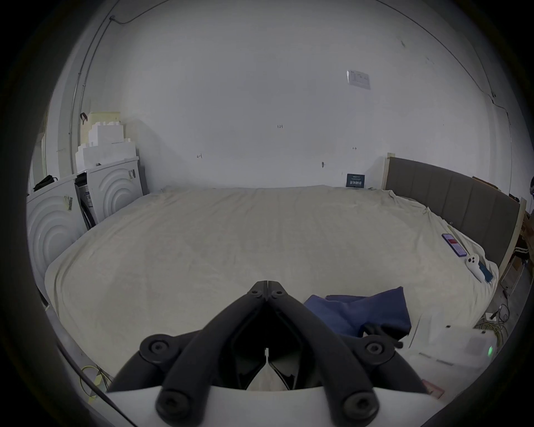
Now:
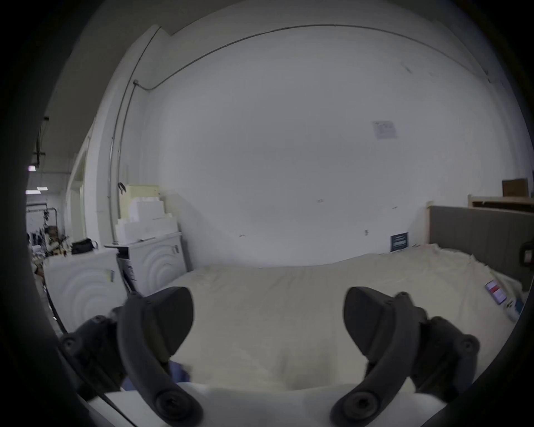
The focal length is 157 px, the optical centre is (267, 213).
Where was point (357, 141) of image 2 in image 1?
[328, 81]
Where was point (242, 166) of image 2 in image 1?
[207, 88]
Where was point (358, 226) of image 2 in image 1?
[315, 157]
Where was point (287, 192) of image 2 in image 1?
[248, 115]
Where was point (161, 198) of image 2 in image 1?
[121, 124]
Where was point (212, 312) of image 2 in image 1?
[161, 220]
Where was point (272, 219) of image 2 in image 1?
[231, 140]
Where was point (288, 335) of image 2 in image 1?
[232, 233]
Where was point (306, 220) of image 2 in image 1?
[264, 144]
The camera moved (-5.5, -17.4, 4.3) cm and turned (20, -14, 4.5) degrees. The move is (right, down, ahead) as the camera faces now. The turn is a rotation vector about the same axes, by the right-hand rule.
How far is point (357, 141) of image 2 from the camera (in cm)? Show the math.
In image 1: (328, 81)
Lens distortion: too large to triangulate
Estimated depth ≈ 99.8 cm
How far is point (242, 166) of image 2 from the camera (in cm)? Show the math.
In image 1: (207, 88)
Lens distortion: too large to triangulate
Estimated depth ≈ 124.1 cm
